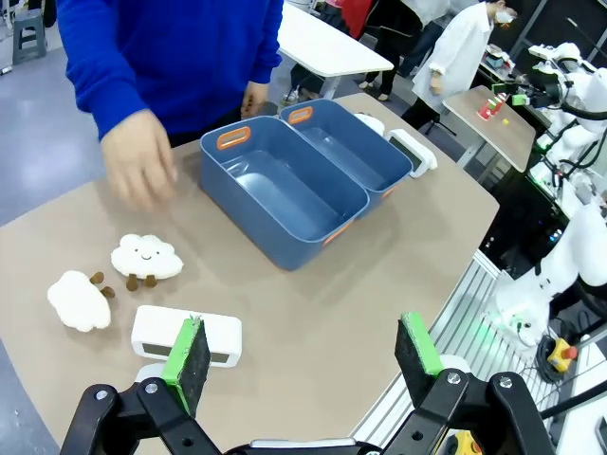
**Question:** In terms of distance from the camera, by what margin does point (212,169) exceed point (150,257) in centimeters?
**Answer:** 9.4

**Question:** Of point (564,314) and point (47,292), which sits deeper in the scene?
**Answer:** point (564,314)

**Question:** hey which is further back, point (396,302) or point (295,242)
**Answer:** point (396,302)

**Question:** Need depth of point (157,62) from the camera. Answer in centimeters.
**Answer:** 56.9

**Question:** how far point (47,292) from point (295,242)
Answer in centimeters.
**Answer:** 36.1

**Question:** How much distance lies between point (396,302) and point (150,257), point to point in centimeters?
**Answer:** 42.5

